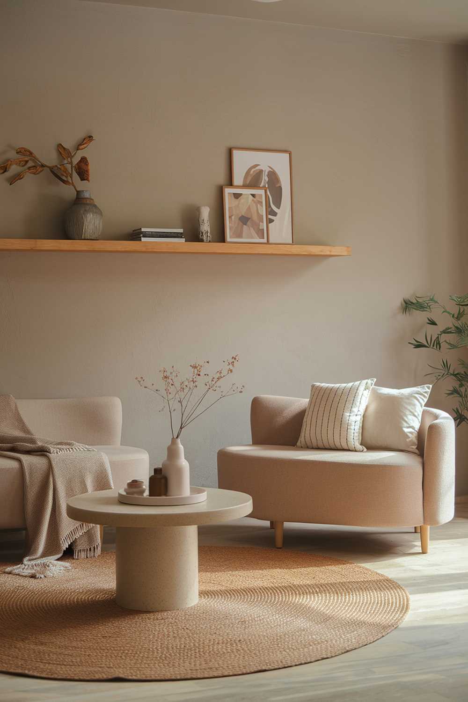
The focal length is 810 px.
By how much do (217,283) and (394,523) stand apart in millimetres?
1865

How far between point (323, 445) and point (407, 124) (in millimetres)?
2344

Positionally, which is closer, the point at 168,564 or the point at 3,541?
the point at 168,564

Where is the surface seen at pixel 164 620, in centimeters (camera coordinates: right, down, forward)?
(-24, 95, 285)

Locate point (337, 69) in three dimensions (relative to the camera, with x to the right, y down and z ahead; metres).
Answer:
(0.66, -1.80, 5.19)

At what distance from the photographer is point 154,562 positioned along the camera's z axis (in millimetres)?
2943

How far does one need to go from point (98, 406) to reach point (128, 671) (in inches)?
88.3

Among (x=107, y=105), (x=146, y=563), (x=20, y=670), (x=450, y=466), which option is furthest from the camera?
(x=107, y=105)

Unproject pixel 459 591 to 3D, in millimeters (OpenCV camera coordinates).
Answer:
(906, 966, 3271)

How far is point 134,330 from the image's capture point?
4785 mm

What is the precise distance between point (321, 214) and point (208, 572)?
254 cm

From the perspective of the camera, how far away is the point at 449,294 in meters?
5.46

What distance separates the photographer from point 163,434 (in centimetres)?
483

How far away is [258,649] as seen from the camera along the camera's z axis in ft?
8.53

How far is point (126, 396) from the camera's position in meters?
4.77

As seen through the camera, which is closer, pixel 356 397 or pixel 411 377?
pixel 356 397

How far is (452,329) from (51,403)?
8.60ft

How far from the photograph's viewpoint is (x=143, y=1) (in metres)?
4.69

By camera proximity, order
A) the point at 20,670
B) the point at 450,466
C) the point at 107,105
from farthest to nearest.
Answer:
the point at 107,105 → the point at 450,466 → the point at 20,670

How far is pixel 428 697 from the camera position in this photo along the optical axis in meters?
2.23

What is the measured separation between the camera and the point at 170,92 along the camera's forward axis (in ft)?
15.9

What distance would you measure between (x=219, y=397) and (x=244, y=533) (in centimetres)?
88
